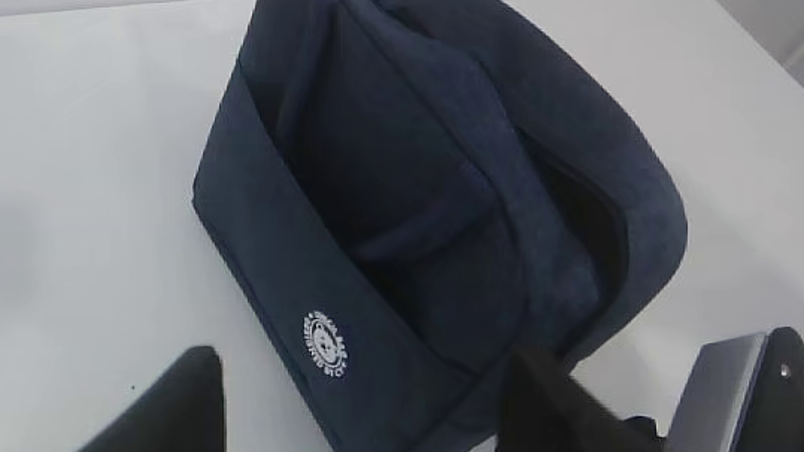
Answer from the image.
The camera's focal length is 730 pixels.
Relative to the jaws, the side-to-side position of the small round white logo is 0.014 meters to the left.
Judging by eye, the small round white logo is 0.358 meters from the camera.
